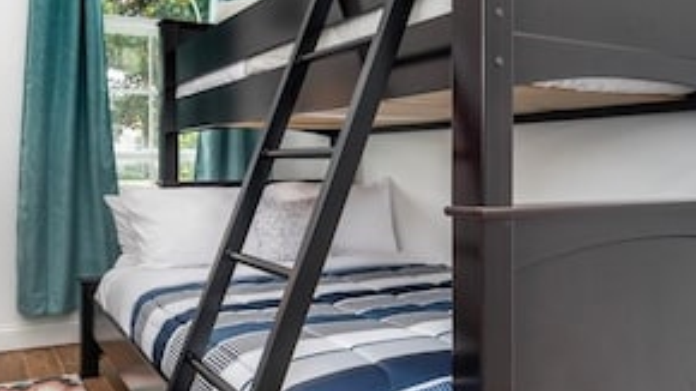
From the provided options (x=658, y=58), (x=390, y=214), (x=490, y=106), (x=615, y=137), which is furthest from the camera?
(x=390, y=214)

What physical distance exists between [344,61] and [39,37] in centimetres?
204

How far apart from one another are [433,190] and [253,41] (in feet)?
3.92

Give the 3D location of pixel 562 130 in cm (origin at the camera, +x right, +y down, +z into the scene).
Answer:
(75, -23, 246)

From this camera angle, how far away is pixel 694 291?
1.69 metres

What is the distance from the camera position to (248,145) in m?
3.59

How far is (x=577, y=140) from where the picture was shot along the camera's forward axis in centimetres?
241

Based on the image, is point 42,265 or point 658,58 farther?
point 42,265

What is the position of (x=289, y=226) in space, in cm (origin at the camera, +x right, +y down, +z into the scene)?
(-27, 13, 273)

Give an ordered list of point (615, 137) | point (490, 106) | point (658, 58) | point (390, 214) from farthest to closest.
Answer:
1. point (390, 214)
2. point (615, 137)
3. point (658, 58)
4. point (490, 106)

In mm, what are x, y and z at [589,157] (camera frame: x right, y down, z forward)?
(804, -133, 2370)

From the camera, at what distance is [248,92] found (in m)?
2.38

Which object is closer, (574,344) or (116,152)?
(574,344)

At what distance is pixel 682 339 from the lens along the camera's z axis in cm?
166

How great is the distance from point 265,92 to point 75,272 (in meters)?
1.67

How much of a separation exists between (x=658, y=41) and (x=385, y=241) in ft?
5.26

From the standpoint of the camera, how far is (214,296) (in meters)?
1.52

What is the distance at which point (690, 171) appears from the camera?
6.83 feet

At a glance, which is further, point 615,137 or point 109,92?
point 109,92

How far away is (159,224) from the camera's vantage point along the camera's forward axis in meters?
2.63

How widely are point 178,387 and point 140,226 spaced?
1.32m

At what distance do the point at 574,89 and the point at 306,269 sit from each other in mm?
905

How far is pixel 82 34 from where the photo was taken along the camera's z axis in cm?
316
